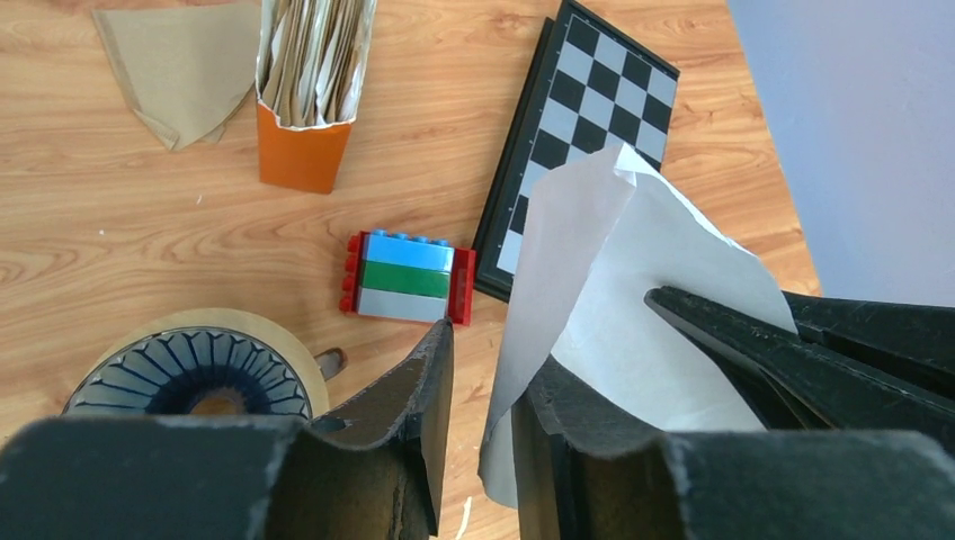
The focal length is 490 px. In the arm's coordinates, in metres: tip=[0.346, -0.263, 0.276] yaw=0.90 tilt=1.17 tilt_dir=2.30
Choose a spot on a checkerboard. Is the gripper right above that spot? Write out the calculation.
Checkerboard: pixel (598, 96)
Spot straight below the gripper: (481, 331)
Gap right in the picture ≈ 0.212 m
Gap up in the picture ≈ 0.277 m
Picture right, in the arm's axes = (cos(yaw), sin(yaw)) = (cos(0.90), sin(0.90)) = (0.622, 0.783)
Picture up, in the arm's axes = (-sin(yaw), cos(yaw)) = (-0.783, 0.622)
Move = gap right · picture right + gap up · picture up = 0.212 · (0.622, 0.783) + 0.277 · (-0.783, 0.622) = (-0.085, 0.338) m
Goal = tip + move = (0.346, -0.263) + (-0.085, 0.338) = (0.261, 0.075) m
Length of the move = √((-0.085)² + 0.338²) = 0.349 m
Lined up (within 0.02 m)? 0.349 ≥ 0.02, so no
